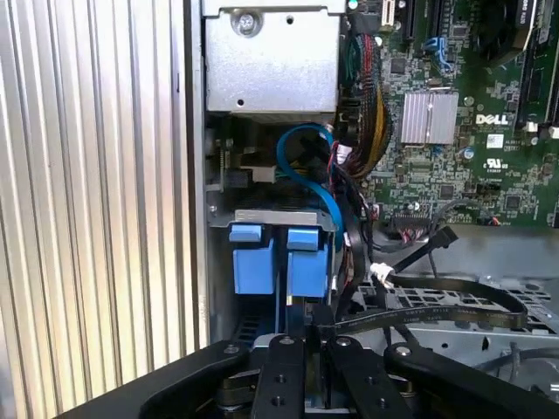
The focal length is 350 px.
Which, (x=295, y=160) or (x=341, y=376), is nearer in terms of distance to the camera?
(x=341, y=376)

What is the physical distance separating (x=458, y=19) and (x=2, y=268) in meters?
0.515

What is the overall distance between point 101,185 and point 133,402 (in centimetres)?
31.9

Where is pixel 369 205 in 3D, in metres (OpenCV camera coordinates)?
(0.081, -0.007, 0.312)

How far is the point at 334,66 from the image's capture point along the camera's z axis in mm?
159

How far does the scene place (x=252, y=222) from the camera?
186mm

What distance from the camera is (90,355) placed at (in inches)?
15.33

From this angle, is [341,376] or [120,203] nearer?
[341,376]

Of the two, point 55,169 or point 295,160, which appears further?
point 55,169

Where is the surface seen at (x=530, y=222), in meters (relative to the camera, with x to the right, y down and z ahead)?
(0.223, 0.008, 0.304)

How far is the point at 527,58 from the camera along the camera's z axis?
276 mm

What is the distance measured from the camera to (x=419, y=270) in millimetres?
324

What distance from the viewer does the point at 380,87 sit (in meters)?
0.222

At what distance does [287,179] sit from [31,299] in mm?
338

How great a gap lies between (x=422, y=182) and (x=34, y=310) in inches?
17.10

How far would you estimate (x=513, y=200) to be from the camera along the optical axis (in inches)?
11.86

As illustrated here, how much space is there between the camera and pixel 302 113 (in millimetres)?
166
